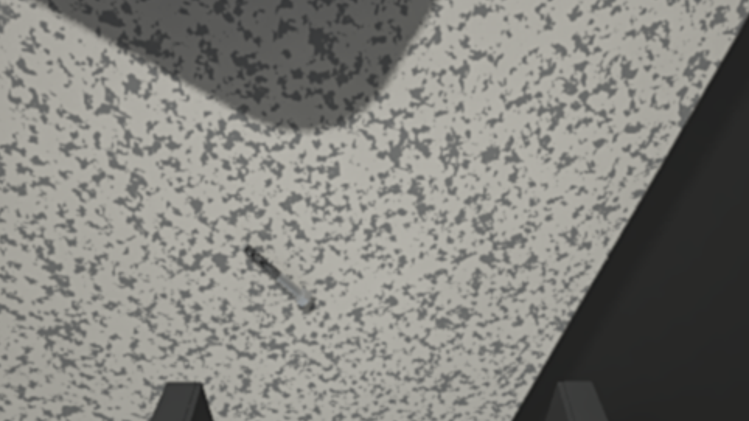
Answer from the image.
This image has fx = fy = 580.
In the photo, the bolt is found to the left of the gripper.
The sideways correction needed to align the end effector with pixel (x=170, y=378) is 3 inches to the left.
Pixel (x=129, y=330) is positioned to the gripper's left.
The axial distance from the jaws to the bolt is 3 inches.
